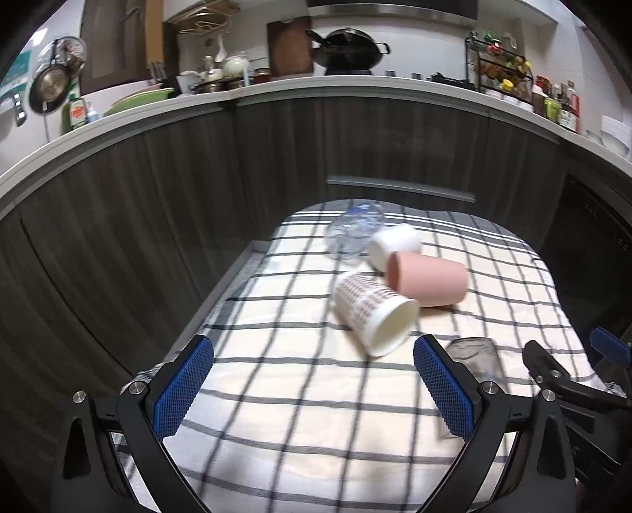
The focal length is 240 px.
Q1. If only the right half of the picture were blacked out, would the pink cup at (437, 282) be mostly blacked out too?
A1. Yes

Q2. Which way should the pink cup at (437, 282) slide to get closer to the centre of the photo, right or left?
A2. Left

